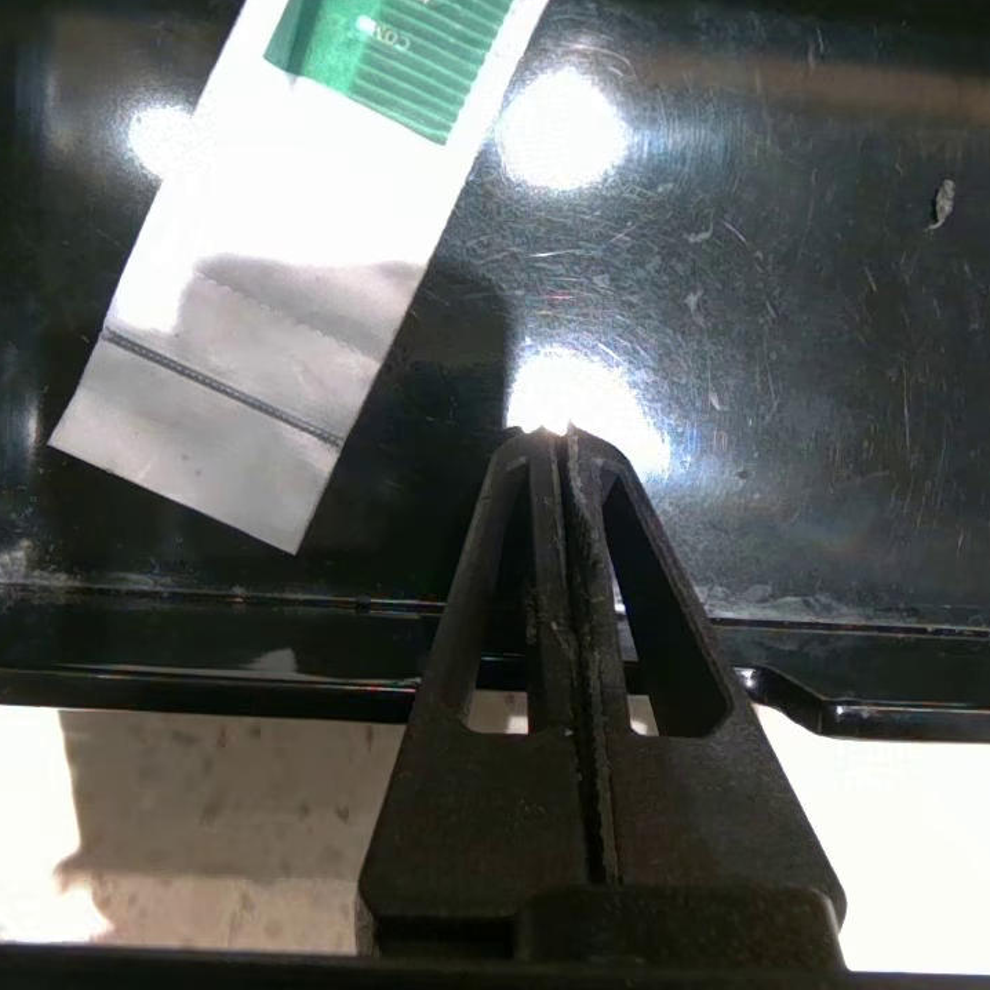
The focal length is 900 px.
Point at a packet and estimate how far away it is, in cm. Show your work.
Pixel: (288, 259)
Endpoints: (174, 164), (422, 278)
Span in pixels = sqrt((422 - 174)^2 + (278 - 164)^2) = 273 px
Actual span: about 4.0 cm
Depth = focal length * actual span / span in pixels = 900 * 4.0 / 273 = 13.2 cm
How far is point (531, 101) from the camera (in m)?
0.134
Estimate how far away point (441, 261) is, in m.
0.136
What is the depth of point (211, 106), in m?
0.132
